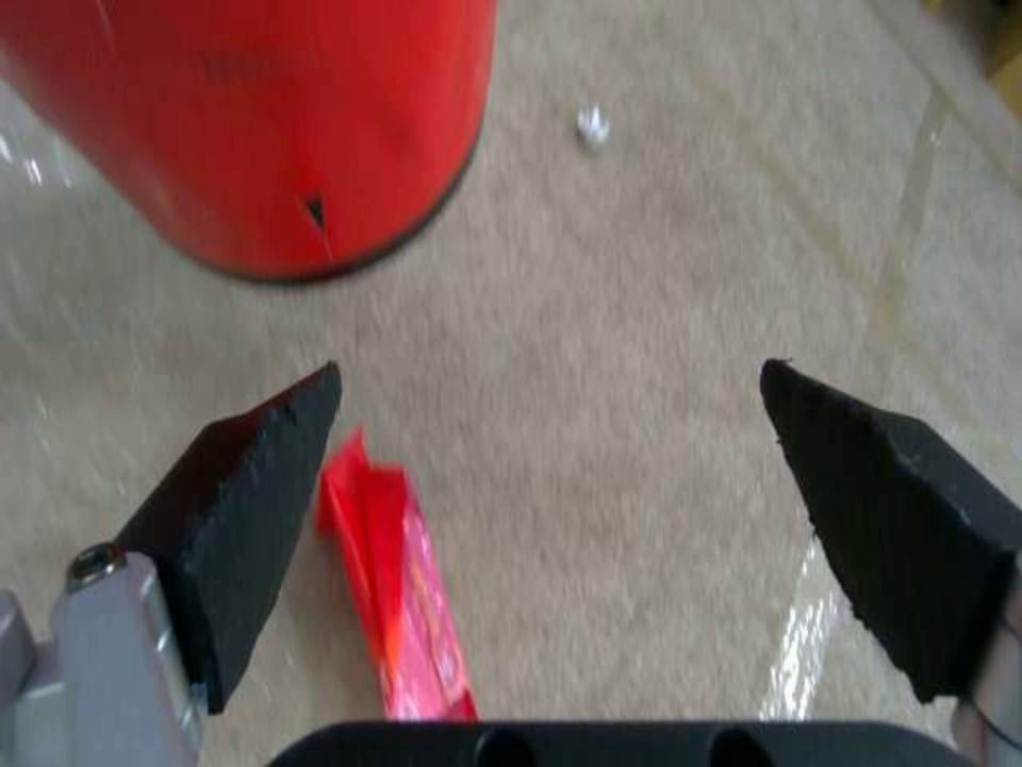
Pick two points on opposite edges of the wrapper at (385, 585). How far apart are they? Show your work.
Real size ≈ 4.7 cm
Endpoints: (354, 597), (439, 566)
Size in the image = √((439 - 354)² + (597 - 566)²) = 90 px
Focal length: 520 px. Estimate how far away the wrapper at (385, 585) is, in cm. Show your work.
Depth = focal length × real size / size in the image = 520 × 4.7 / 90 = 27.2 cm
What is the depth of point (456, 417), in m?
0.36
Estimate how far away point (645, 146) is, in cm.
56.2
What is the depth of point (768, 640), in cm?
41.0
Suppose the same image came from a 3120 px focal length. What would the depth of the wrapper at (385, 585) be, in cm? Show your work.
Depth = focal length × real size / size in the image = 3120 × 4.7 / 90 = 162.9 cm
